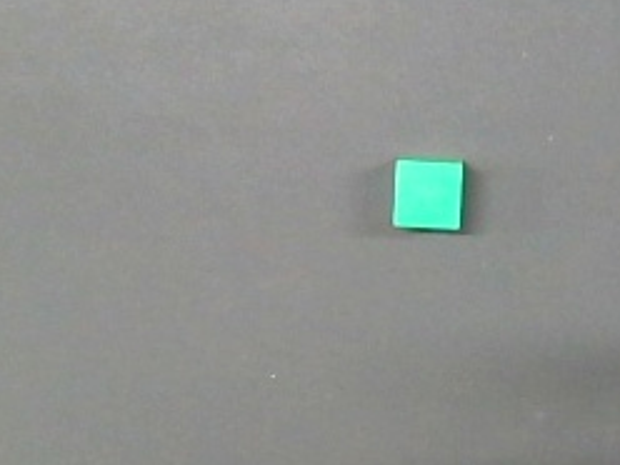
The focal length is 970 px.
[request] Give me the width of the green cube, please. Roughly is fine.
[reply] ~4 cm
